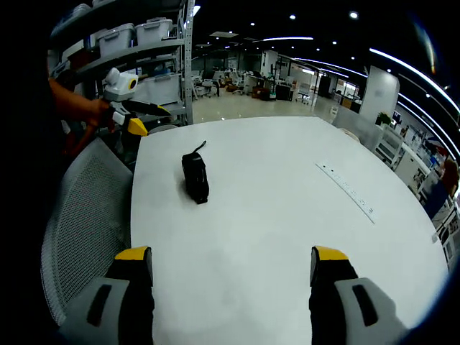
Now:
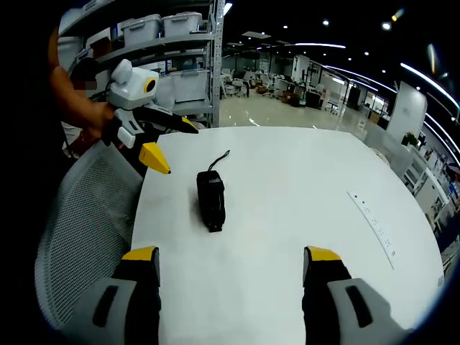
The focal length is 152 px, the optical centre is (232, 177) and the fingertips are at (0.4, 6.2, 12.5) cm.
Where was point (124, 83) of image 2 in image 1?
[115, 83]
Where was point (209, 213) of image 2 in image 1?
[194, 186]
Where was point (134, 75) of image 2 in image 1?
[121, 78]
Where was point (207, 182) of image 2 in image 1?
[190, 160]
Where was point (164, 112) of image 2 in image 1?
[145, 103]
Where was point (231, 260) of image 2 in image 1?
[219, 235]
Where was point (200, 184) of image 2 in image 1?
[185, 164]
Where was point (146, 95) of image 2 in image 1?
[130, 91]
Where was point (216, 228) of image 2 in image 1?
[202, 199]
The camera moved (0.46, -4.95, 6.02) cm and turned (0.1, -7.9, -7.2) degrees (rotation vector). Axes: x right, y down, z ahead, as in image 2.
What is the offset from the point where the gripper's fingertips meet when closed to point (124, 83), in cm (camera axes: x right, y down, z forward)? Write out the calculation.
Match in image 1: (115, 83)
Lens distortion: too large to triangulate
Depth ≈ 15.4 cm
Right of the camera ≈ -16.6 cm
Down from the camera ≈ -14.6 cm
Offset = (right, down, depth) − fingertips = (-16.6, -14.6, 15.4) − (0.4, 6.2, 12.5) = (-17.0, -20.8, 2.9) cm
Between the fingers? no
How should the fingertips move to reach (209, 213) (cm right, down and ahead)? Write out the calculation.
Match in image 1: (194, 186)
Lens distortion: small
Corrected for the turn = (194, 186) rotated by (-0.1, 7.9, 7.2) degrees = (215, 183)
Disparity in y = 183 − 213 = -30 px
Pixels from centre = 183 − 177 = 6 px
Depth = (focal length × move down − pixels from centre × move ahead) / disparity = (152 × (-4.95) − 6 × 6.02) / (-30) = (-752.4 − 36.12) / (-30) = -788.52 / (-30) = 26.3 cm
Right of the camera ≈ -4.2 cm
Down from the camera ≈ 6.4 cm
Offset = (right, down, depth) − fingertips = (-4.2, 6.4, 26.3) − (0.4, 6.2, 12.5) = (-4.6, 0.2, 13.8) cm
Between the fingers? no
